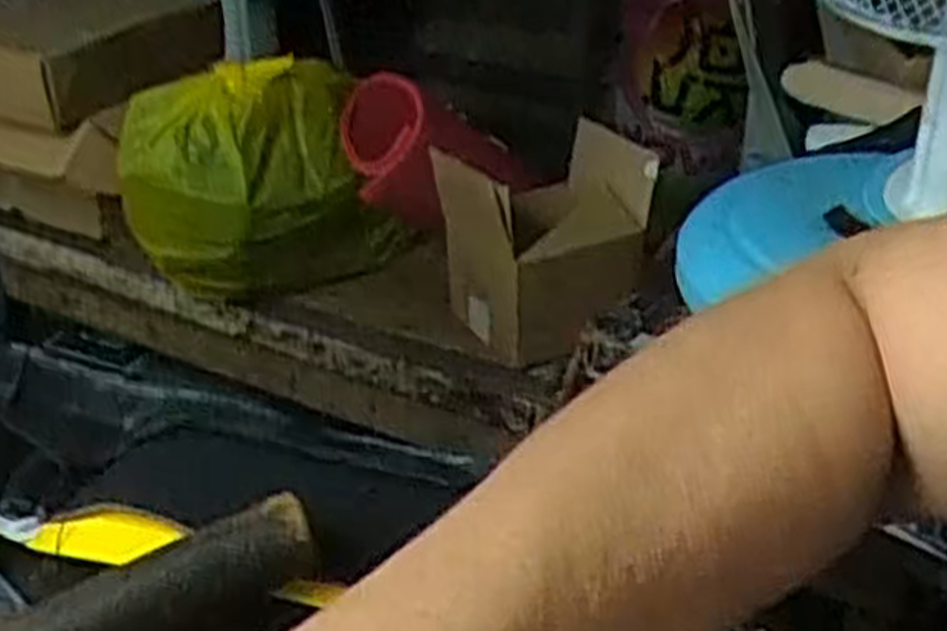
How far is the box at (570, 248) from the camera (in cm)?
104.1
